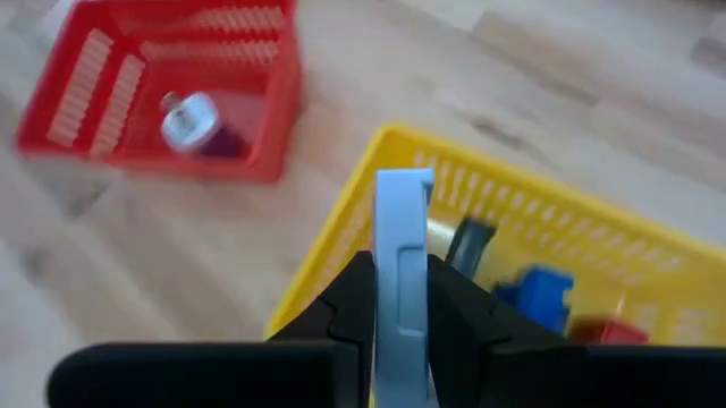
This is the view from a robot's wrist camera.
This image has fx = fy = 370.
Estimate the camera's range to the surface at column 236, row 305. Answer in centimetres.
22 cm
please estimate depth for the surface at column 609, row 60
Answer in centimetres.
22 cm
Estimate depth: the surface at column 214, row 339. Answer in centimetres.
21 cm
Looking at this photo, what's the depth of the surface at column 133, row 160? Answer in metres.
0.20 m
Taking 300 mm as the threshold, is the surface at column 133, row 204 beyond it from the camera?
No
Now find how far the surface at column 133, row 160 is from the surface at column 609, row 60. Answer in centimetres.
28 cm
